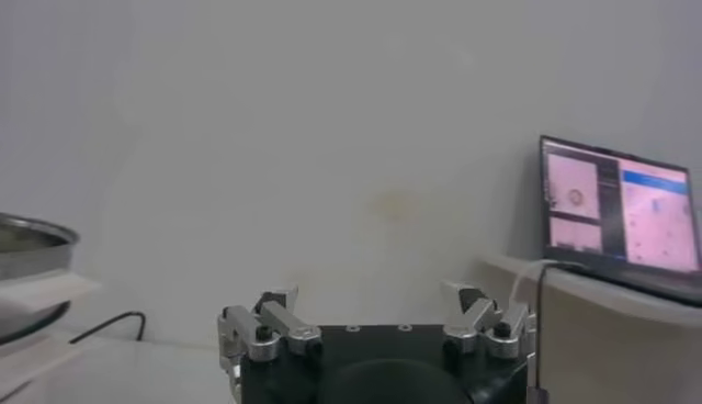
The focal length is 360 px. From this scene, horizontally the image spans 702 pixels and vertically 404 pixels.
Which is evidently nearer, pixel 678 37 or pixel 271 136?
pixel 271 136

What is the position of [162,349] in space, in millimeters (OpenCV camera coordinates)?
(-333, 248, 626)

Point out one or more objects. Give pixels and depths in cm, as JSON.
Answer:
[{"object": "laptop screen", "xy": [618, 206], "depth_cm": 73.4}]

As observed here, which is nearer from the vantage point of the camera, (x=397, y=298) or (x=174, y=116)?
(x=174, y=116)

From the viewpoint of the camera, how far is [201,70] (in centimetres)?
65.3

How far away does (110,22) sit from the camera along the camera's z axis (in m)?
0.63

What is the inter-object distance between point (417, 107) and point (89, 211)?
2.052ft

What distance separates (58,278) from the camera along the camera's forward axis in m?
0.32

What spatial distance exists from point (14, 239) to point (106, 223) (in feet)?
0.71

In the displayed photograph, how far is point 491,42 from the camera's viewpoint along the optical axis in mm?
766

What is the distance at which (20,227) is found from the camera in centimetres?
42.5

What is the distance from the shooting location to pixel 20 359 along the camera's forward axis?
29.0 centimetres

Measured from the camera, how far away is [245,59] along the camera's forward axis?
0.67 metres

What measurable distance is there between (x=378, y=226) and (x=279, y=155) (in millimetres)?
235

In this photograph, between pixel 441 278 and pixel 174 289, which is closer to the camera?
pixel 174 289

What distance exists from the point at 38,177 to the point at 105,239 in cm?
14.6

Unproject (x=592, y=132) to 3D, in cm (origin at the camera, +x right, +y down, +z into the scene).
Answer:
(53.4, -16.6, 81.1)

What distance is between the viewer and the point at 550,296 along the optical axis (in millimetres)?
508
